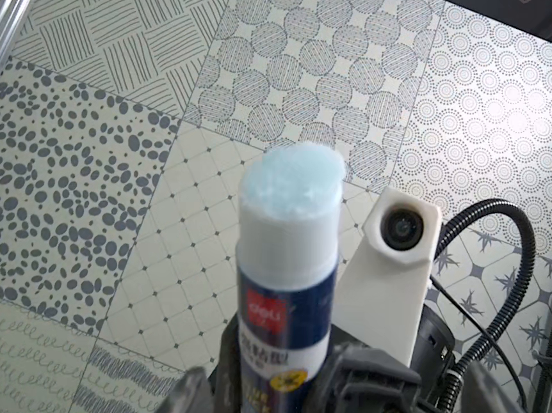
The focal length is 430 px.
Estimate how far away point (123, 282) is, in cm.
67.2
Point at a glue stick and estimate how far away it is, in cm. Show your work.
Pixel: (294, 181)
Edges: (238, 301), (331, 308)
Apparent size = sqrt((331 - 238)^2 + (308 - 301)^2) = 93 px
Physical size: about 2.2 cm
Distance = focal length * physical size / apparent size = 430 * 2.2 / 93 = 10.2 cm
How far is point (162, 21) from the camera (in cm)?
74.6
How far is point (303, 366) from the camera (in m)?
0.11
